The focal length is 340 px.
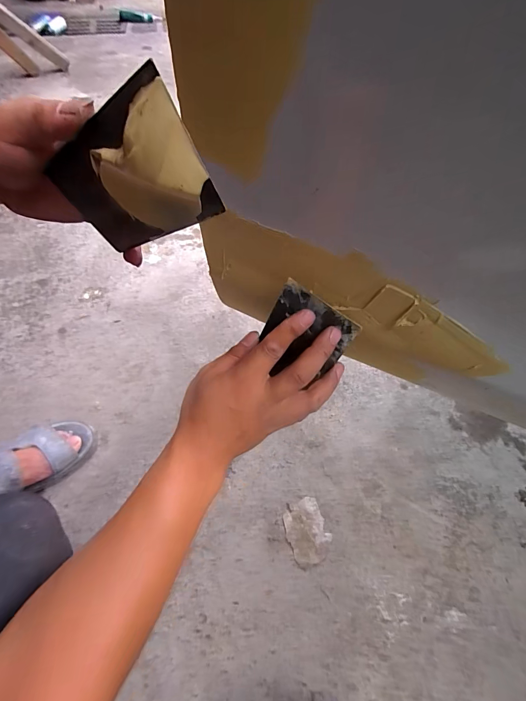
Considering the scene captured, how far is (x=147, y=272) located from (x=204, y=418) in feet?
2.446

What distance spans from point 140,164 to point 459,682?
0.710 m

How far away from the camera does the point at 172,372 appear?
0.740 metres

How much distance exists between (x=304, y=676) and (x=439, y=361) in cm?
48.1

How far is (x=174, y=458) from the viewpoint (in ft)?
0.899

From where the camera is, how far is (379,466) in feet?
2.093

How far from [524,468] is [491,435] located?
3.00 inches

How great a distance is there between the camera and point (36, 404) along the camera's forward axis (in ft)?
2.240

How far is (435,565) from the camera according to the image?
1.800 ft

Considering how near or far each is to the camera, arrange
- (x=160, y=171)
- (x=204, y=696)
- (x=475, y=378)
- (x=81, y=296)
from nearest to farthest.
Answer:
1. (x=160, y=171)
2. (x=475, y=378)
3. (x=204, y=696)
4. (x=81, y=296)

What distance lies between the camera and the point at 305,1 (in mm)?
325

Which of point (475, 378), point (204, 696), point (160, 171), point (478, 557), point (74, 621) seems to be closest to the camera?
point (160, 171)

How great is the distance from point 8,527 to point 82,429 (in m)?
0.342

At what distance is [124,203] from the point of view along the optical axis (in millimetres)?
229

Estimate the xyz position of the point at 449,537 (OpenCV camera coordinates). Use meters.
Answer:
(0.313, 0.315, 0.572)

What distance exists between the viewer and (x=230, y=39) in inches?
14.60

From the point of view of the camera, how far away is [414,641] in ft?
1.623

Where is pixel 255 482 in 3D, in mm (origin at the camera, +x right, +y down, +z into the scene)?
(-14, 238, 613)

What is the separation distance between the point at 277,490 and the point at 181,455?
15.06 inches

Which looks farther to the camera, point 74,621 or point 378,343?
point 378,343

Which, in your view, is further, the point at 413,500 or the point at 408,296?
the point at 413,500

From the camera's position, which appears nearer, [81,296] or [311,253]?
[311,253]

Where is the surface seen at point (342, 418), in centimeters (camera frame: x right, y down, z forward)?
(16.1, 13.8, 69.1)
